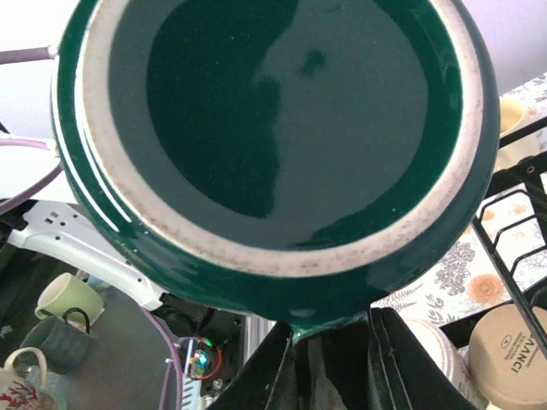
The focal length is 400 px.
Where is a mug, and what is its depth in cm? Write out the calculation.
Location: (275, 93)
Opposite edges: (59, 151), (495, 151)
Size in the image = 495 - 59 = 436 px
Physical size ≈ 8.0 cm
Depth = focal length · physical size / size in the image = 400 · 8.0 / 436 = 7.3 cm
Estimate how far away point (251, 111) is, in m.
0.079
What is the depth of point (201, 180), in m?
0.074
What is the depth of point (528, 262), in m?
0.489
